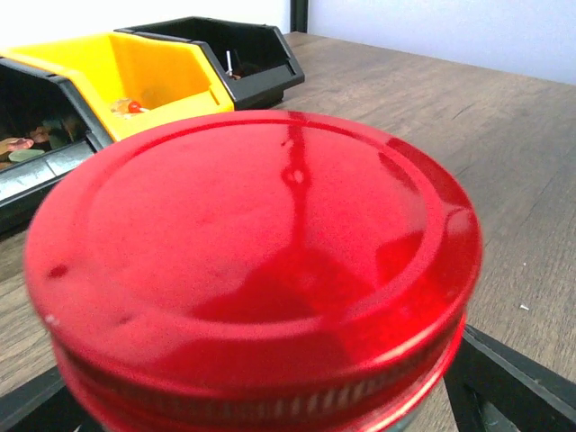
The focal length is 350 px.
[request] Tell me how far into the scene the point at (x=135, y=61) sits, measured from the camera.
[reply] 38 cm from the camera.
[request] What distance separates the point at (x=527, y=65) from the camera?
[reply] It's about 55 cm away.
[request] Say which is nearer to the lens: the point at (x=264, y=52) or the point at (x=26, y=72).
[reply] The point at (x=26, y=72), I think.
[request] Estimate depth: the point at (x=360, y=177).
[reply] It's roughly 6 cm from the lens.
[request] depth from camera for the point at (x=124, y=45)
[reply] About 37 cm.
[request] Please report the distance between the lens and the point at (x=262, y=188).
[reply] I'd estimate 6 cm.
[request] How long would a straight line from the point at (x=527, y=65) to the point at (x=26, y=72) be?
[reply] The distance is about 65 cm.
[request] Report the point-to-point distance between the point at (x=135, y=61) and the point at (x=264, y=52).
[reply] It comes to 15 cm.
